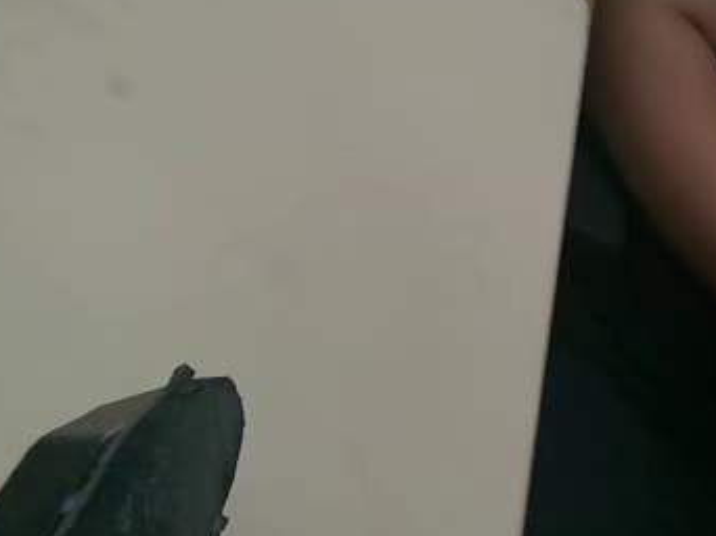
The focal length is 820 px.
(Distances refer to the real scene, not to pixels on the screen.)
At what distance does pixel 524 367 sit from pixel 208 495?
0.449 feet

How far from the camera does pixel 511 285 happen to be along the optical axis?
227mm

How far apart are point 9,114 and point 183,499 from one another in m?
0.132

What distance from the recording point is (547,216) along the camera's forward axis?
251mm

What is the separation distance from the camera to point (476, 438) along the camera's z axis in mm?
194

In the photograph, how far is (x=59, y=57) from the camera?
0.202 metres

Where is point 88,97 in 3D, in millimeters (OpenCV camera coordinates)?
(-60, -39, 200)

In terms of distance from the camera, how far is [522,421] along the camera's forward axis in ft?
0.668

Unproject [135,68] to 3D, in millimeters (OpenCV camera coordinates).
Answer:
(-53, -48, 210)

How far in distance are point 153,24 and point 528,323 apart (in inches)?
4.89

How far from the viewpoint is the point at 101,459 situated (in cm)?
7.1

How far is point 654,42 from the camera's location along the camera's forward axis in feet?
1.633

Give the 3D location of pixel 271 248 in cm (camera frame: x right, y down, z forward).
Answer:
(-2.0, -0.5, 19.8)

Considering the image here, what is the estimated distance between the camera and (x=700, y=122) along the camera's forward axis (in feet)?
1.600

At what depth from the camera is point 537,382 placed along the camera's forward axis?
0.213m
